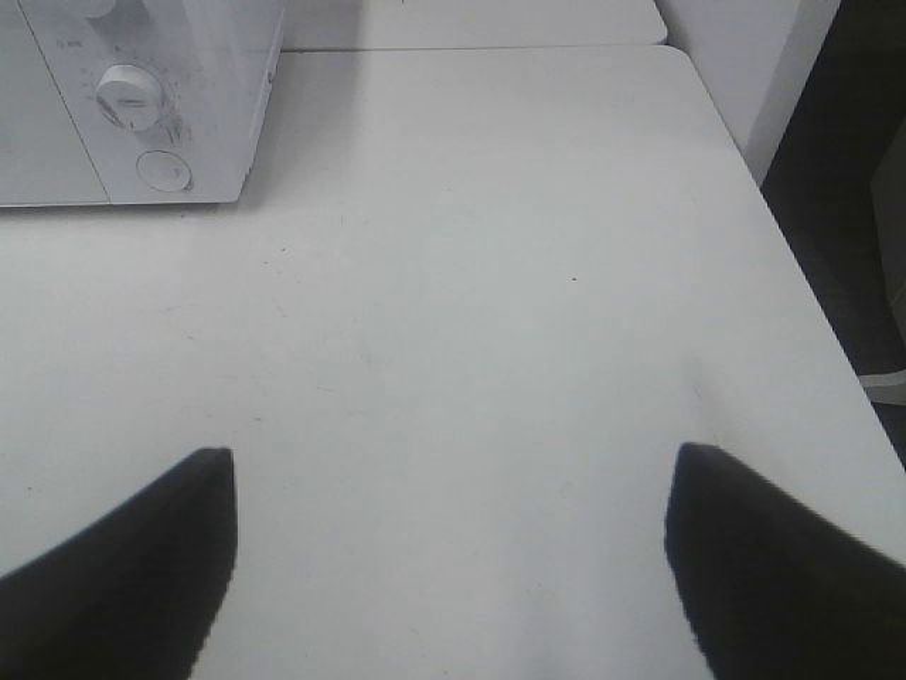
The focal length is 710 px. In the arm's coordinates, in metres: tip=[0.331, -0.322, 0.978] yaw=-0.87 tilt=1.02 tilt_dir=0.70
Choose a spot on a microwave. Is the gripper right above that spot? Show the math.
Microwave: pixel (133, 99)
Going straight down, the gripper lands: below the picture
Offset right in the picture ≈ -0.187 m
Offset up in the picture ≈ 0.323 m
Picture right, in the arm's axes = (cos(yaw), sin(yaw)) = (cos(-0.87), sin(-0.87)) = (0.645, -0.764)
Picture up, in the arm's axes = (-sin(yaw), cos(yaw)) = (0.764, 0.645)
Move = offset right · picture right + offset up · picture up = -0.187 · (0.645, -0.764) + 0.323 · (0.764, 0.645) = (0.126, 0.351) m
Target = tip + move = (0.331, -0.322) + (0.126, 0.351) = (0.457, 0.029) m
Distance to move = √(0.126² + 0.351²) = 0.373 m
Lined up (within 0.02 m)? 0.373 ≥ 0.02, so no
